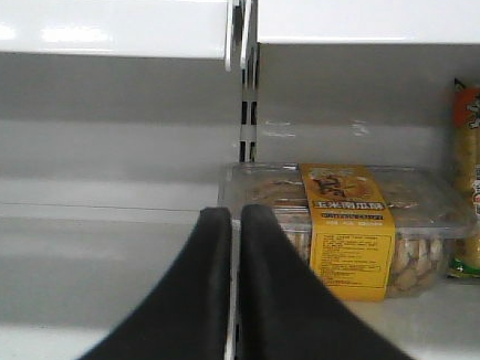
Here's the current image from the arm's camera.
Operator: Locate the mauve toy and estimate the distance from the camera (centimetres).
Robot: I can't find the mauve toy in this picture.
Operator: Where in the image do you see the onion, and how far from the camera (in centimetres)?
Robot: There isn't an onion in this view.
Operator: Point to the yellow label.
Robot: (x=350, y=228)
